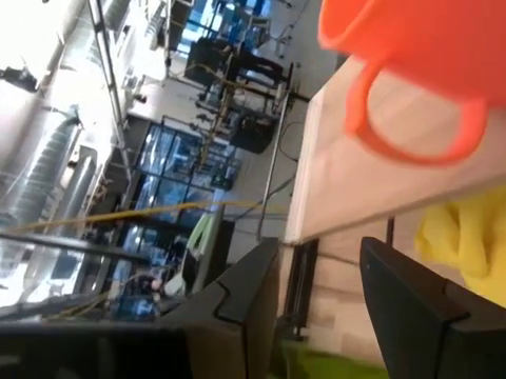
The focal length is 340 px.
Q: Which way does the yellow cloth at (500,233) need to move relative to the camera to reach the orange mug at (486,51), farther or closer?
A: closer
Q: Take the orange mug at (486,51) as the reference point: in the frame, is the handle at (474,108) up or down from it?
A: down
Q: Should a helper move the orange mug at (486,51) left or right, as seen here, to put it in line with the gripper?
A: left
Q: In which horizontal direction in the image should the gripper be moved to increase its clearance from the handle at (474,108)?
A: left
